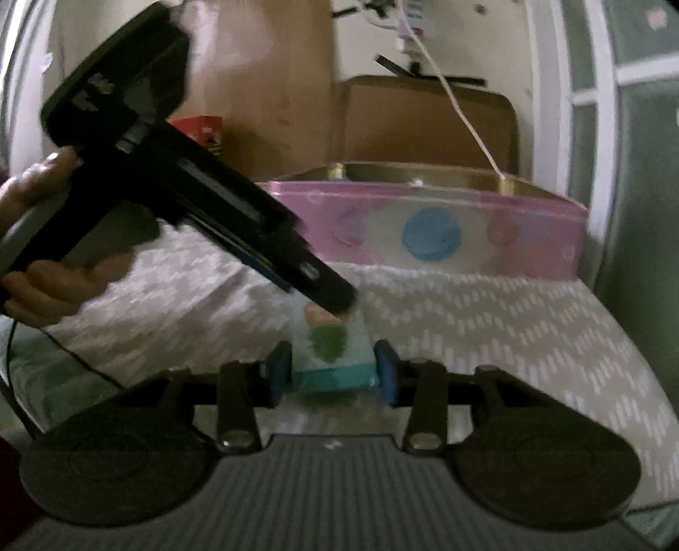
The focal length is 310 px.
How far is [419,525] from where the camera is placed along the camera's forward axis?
0.119 ft

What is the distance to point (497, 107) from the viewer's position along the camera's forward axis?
485 mm

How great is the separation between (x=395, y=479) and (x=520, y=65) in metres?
0.725

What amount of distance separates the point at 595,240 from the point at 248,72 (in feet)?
2.401

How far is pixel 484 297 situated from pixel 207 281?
0.228m

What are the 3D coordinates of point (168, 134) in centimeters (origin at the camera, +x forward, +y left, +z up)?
(10.9, 6.8, 5.8)

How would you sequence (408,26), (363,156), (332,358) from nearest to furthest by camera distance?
(332,358) → (408,26) → (363,156)

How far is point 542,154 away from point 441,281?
1.586 feet

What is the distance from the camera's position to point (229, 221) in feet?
0.416

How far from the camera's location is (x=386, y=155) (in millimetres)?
586

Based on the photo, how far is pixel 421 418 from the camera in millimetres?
63

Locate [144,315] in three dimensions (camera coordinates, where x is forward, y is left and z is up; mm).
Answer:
(211, 146, -33)

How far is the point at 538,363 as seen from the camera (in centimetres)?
15.1

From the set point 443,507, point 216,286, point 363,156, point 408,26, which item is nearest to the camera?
point 443,507

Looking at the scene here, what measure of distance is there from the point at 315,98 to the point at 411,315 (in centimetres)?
55.2

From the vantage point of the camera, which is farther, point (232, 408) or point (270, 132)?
point (270, 132)

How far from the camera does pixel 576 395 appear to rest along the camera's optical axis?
0.408 ft

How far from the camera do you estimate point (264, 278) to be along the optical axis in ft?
0.844

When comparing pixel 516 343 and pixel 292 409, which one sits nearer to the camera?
pixel 292 409

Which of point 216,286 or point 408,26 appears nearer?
point 216,286

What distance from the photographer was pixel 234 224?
12.8cm

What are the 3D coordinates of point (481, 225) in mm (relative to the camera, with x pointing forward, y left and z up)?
(259, -132, 42)

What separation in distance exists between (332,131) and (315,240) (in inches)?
15.75
